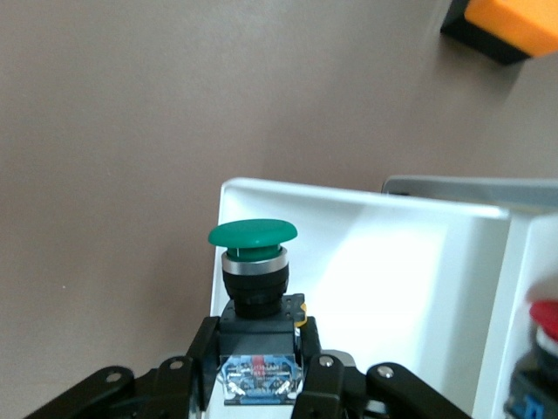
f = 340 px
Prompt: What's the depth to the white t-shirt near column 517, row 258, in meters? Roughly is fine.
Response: Not in view.

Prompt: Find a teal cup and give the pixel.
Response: Can't see any teal cup.

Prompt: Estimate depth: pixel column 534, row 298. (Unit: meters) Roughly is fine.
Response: Approximately 0.17 metres.

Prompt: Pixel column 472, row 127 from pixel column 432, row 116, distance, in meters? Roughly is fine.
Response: Approximately 0.04 metres.

